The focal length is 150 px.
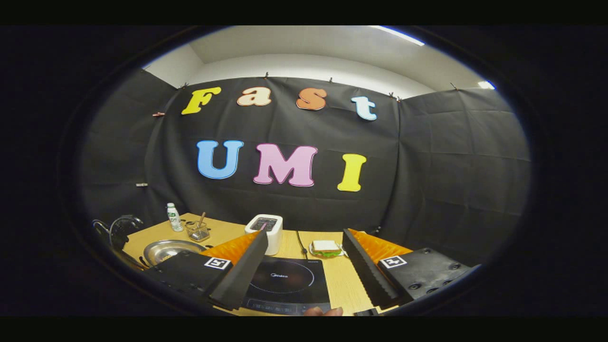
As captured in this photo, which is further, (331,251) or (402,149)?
(402,149)

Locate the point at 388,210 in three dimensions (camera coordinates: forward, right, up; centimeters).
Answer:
(87.5, 59.9, -22.9)

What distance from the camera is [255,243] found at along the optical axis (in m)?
0.109

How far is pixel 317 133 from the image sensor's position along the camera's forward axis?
2.663ft

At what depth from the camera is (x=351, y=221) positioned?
894 millimetres

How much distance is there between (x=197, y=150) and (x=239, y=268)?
1.040 meters

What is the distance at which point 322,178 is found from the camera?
2.779ft

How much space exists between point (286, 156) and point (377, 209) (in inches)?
28.64

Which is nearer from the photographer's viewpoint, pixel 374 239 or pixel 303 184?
pixel 374 239

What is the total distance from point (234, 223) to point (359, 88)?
139.5 cm

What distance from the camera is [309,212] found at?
87.4 centimetres

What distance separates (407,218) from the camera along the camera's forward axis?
0.719 m

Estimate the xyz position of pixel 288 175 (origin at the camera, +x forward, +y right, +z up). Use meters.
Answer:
(0.840, -0.095, 0.049)

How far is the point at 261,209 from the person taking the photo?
86.5 cm

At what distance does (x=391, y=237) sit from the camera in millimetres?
793

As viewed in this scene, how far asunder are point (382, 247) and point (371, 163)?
0.861 meters

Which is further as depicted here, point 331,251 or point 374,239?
point 331,251
